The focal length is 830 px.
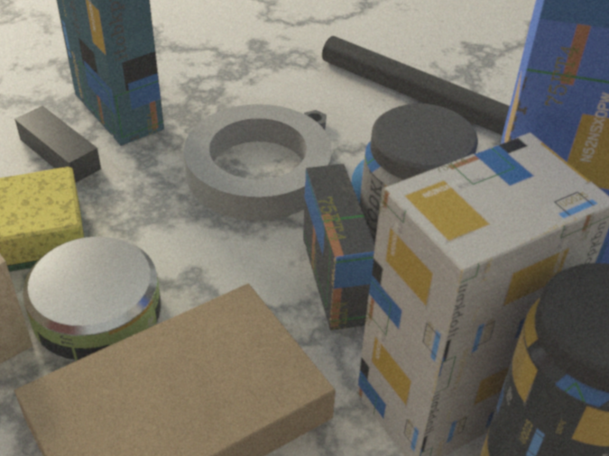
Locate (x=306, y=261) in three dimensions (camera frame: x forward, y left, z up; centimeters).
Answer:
(59.4, -0.1, -2.4)

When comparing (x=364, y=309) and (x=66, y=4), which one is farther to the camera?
(x=66, y=4)

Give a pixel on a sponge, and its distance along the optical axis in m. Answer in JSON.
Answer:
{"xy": [19, 212], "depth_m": 0.574}

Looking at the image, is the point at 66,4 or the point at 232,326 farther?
the point at 66,4

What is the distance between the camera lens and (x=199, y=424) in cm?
45.9

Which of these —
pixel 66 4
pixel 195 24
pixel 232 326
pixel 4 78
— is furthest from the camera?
pixel 195 24

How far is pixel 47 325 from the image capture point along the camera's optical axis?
50.5cm

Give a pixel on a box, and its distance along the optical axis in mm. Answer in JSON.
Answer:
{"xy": [466, 286], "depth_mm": 369}

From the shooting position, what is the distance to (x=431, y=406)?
0.431 m

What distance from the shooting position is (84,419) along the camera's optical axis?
0.459m

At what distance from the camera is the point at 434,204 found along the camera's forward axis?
389 millimetres

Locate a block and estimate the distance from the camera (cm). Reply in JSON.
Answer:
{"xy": [58, 142], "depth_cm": 64.9}

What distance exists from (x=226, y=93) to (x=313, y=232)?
0.751 feet

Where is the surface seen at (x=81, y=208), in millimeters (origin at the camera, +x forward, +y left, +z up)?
(627, 169, 15)

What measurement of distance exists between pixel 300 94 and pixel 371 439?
35.4 centimetres

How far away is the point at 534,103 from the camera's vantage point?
0.431 m

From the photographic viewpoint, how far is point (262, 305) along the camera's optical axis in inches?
20.60

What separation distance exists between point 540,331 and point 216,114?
0.381m

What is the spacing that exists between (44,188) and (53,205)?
21 mm

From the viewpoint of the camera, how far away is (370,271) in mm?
515
